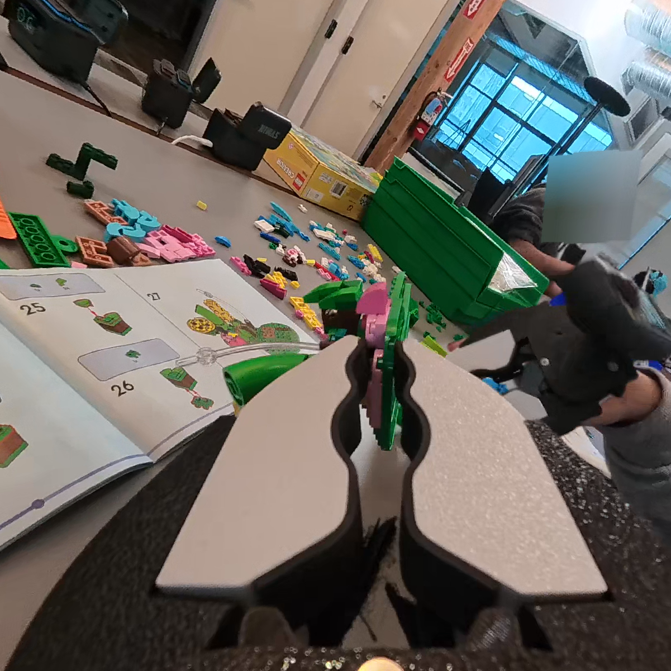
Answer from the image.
Depth to the point at (99, 206), please. [metres] Leave out the unit.
0.348

Of the green bin at (438, 246) and the open instruction booklet at (14, 362), which has the smaller depth?
open instruction booklet

Need the farther of the yellow box at (322, 176) and the point at (185, 581) from the camera.
yellow box at (322, 176)

the camera and the point at (112, 547) less than 0.1 m apart? True or false?
True.

delta depth the point at (307, 225) vs the point at (329, 370), in metres? Leave out the unit.
0.530

